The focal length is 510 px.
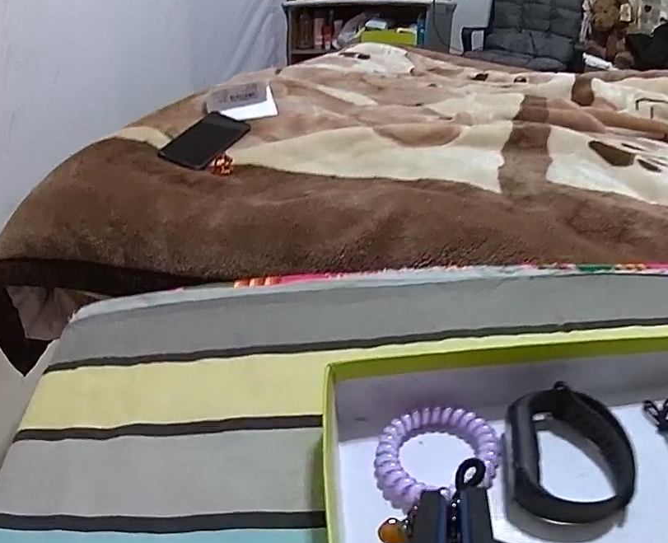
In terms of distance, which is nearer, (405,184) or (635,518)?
(635,518)

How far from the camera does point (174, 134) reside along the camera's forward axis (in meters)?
0.740

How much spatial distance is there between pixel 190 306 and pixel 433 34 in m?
2.228

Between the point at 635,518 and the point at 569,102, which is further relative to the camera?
the point at 569,102

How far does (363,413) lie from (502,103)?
0.862 metres

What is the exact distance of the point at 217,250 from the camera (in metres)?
0.528

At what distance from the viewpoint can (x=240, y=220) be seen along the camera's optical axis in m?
0.544

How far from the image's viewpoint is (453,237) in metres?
0.472

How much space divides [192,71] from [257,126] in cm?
123.7

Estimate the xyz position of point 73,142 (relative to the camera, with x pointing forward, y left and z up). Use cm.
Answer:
(138.8, 81.4, 42.5)

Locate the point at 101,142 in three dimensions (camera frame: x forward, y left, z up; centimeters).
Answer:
(70.6, 36.1, 20.7)

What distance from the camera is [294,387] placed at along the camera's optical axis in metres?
0.242

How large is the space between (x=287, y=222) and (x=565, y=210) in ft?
1.033

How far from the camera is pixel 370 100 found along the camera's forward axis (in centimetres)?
94.8

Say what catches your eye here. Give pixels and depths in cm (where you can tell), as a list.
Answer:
- purple coil tie [437,445]
- phone [207,141]: 73.6 cm
- brown blanket [539,161]: 70.4 cm
- black band [569,458]

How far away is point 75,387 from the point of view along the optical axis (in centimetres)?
25.1

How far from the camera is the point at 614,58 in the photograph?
1.913 meters

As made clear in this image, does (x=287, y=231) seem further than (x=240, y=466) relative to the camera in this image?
Yes
